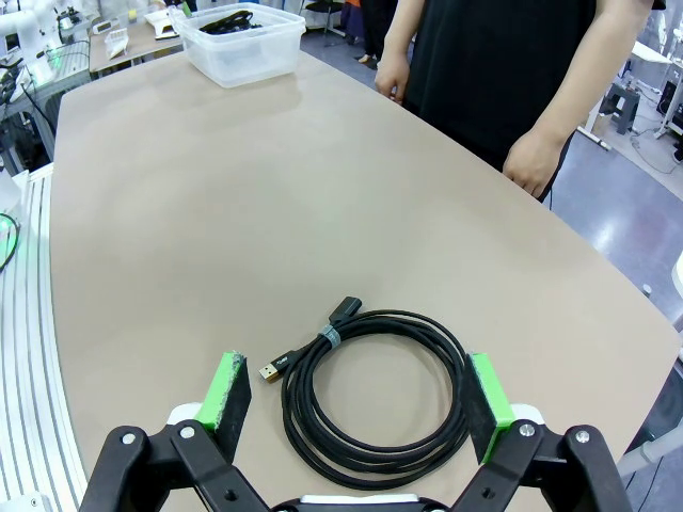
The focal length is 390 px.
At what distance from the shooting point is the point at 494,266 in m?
0.401

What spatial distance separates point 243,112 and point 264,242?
321mm

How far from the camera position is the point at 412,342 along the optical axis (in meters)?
0.337

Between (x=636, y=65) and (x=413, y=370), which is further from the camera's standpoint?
(x=636, y=65)

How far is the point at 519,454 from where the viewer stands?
77 mm

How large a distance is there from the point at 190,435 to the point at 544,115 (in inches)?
26.50

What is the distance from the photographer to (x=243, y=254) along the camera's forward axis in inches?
15.74

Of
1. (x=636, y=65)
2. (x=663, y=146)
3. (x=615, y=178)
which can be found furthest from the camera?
(x=636, y=65)

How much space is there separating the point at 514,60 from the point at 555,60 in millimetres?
72

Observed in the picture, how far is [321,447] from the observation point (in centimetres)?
26.4

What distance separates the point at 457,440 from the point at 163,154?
0.538m

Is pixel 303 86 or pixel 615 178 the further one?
pixel 615 178

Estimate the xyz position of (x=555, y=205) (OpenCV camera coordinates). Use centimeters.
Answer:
(122.5, -34.7, 196.7)

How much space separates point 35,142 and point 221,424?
2.814m

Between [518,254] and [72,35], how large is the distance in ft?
13.432

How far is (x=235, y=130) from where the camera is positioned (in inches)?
22.49

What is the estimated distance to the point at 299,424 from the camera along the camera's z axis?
0.905 ft

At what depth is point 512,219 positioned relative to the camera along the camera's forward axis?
454mm

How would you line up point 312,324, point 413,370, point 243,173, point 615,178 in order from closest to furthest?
point 413,370, point 312,324, point 243,173, point 615,178

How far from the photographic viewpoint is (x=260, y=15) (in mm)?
781

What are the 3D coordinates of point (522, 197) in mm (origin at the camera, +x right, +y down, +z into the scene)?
(247, -93, 486)

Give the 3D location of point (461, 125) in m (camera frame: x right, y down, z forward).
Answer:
(0.227, -0.268, 0.679)

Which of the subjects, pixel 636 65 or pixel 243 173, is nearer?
pixel 243 173
